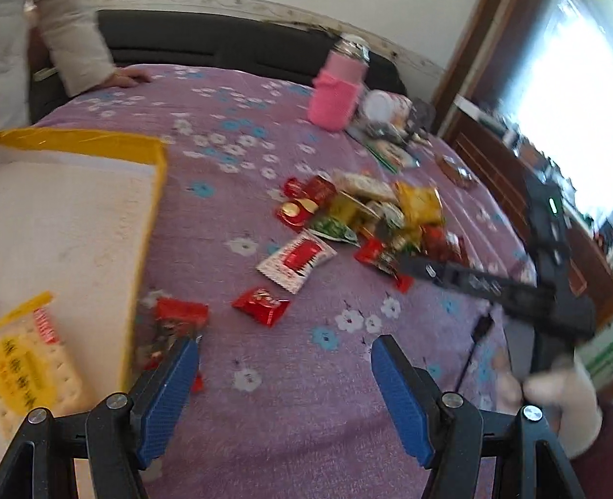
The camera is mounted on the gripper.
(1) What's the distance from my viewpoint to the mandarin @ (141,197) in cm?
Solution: No mandarin in this image
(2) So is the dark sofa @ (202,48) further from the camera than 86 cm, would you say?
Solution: Yep
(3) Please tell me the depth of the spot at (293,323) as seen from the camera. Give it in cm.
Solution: 22.2
